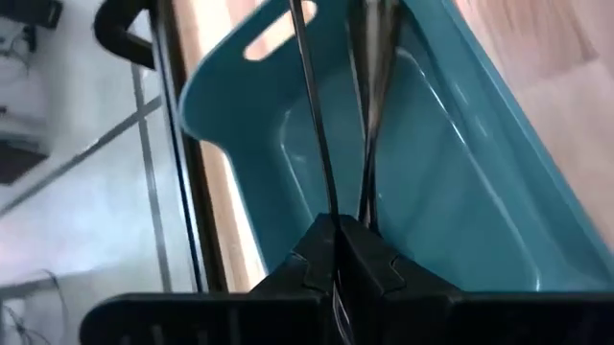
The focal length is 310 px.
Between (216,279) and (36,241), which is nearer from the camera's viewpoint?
(216,279)

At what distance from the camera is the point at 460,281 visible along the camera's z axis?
6.56 inches

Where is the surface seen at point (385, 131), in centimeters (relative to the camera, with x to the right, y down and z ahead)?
(4.7, -2.7, 19.0)

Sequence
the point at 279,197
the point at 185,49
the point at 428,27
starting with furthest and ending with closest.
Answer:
the point at 185,49
the point at 279,197
the point at 428,27

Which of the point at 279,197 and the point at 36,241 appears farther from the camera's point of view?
the point at 36,241

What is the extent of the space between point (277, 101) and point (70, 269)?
2.722 meters

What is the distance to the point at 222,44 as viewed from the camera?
172 millimetres

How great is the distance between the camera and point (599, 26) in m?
0.144

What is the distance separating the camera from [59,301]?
226.4 cm

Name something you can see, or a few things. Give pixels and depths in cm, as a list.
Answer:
- teal bin [460, 172]: 16.9 cm

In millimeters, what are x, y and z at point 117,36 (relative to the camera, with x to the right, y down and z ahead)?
(-212, -153, 341)

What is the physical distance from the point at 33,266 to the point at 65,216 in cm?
66.7

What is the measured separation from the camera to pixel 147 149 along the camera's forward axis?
1779 millimetres

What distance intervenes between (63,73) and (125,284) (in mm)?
1690

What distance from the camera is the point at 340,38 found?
0.185 metres

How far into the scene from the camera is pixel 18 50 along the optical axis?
280.7 cm

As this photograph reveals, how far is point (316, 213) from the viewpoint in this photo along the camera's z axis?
0.211m
